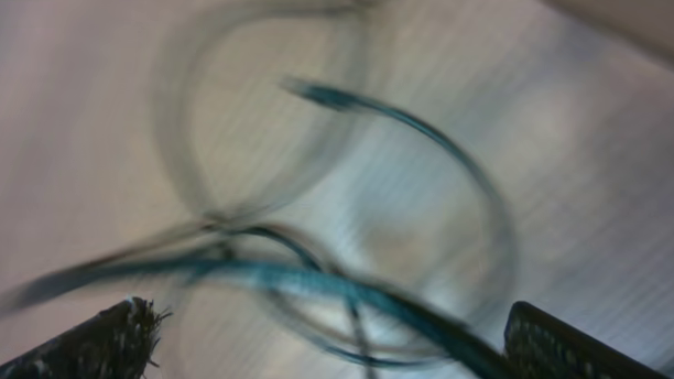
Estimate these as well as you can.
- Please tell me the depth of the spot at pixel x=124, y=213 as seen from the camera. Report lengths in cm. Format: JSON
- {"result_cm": 25.3}
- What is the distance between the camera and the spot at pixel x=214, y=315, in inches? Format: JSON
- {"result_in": 8.7}
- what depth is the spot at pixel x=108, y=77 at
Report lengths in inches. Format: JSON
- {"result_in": 10.2}
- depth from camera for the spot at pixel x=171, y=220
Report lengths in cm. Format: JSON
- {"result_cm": 23.5}
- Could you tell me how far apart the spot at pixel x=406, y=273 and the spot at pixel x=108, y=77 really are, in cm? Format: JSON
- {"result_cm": 25.3}
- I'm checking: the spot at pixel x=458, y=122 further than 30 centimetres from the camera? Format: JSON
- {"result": false}
